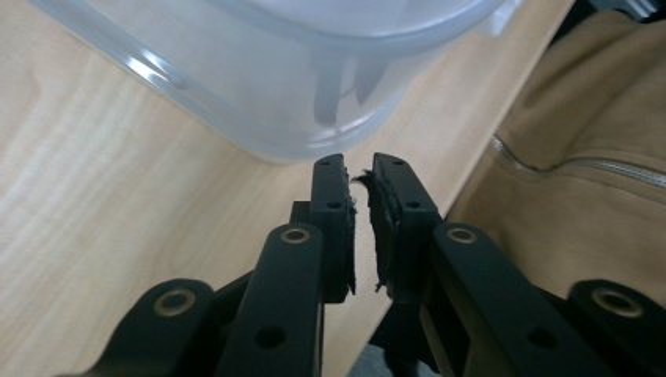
- sensor-to-spot at pixel x=58, y=338 distance (meters): 0.193
- range to the spot at pixel x=73, y=175 (meters): 0.194
- camera-nearest of the spot at pixel x=10, y=148 and the spot at pixel x=509, y=178: spot at pixel x=10, y=148
- farther target (the spot at pixel x=332, y=239, the spot at pixel x=85, y=239): spot at pixel x=85, y=239
- depth to the spot at pixel x=335, y=360 (meters): 0.222
